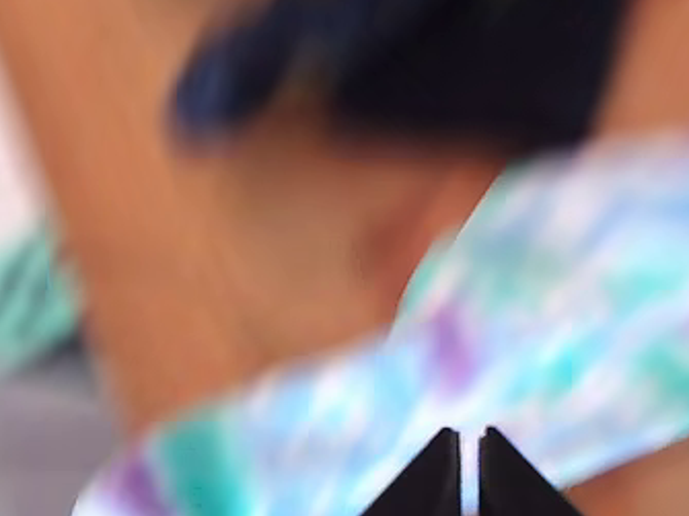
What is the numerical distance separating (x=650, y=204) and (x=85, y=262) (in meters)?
0.17

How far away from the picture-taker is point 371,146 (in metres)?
0.28

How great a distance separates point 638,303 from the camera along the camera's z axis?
233 millimetres

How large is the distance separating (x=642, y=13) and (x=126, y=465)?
18.0 cm

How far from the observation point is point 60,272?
30.2 cm

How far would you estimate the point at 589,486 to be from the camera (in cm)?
25.3

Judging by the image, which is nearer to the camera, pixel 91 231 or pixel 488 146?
pixel 488 146

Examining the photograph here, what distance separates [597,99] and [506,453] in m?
0.16

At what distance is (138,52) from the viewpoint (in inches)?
11.76

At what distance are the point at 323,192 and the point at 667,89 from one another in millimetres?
103

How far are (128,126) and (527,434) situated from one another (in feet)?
0.51

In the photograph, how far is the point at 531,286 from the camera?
237mm

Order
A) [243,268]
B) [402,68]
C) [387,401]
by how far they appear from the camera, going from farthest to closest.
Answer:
[243,268]
[402,68]
[387,401]

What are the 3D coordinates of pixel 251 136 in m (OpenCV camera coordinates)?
(-0.028, -0.037, 0.287)

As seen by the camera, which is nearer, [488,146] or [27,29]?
[488,146]

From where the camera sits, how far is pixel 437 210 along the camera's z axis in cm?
26.9

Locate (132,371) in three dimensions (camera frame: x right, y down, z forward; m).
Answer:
(-0.064, 0.034, 0.292)

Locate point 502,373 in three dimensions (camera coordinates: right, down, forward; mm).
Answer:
(41, 30, 236)

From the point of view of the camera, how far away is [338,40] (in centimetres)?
24.3

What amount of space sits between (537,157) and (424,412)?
7.8cm

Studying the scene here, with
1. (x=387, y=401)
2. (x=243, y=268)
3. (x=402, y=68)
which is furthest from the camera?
(x=243, y=268)

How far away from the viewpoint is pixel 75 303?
0.30 m
